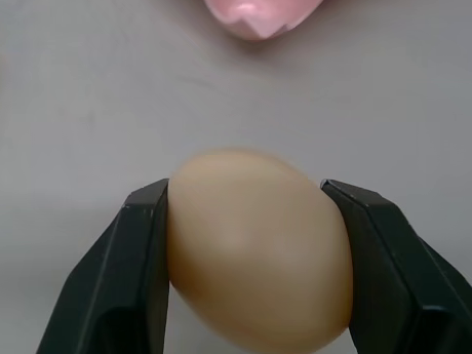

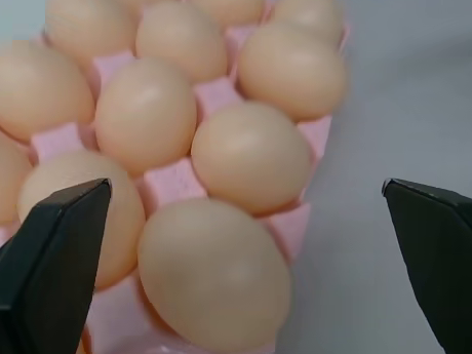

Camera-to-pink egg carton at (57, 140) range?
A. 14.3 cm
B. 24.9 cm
A. 14.3 cm

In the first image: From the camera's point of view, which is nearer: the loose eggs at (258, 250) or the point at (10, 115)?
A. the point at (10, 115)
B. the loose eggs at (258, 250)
B. the loose eggs at (258, 250)

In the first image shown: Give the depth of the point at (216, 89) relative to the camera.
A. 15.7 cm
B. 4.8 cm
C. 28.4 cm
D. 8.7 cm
A. 15.7 cm

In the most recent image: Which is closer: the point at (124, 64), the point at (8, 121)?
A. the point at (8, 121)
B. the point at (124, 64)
A. the point at (8, 121)

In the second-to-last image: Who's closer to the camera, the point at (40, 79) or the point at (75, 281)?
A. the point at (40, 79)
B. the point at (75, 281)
B. the point at (75, 281)

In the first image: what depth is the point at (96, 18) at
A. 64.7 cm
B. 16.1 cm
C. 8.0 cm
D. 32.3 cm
B. 16.1 cm

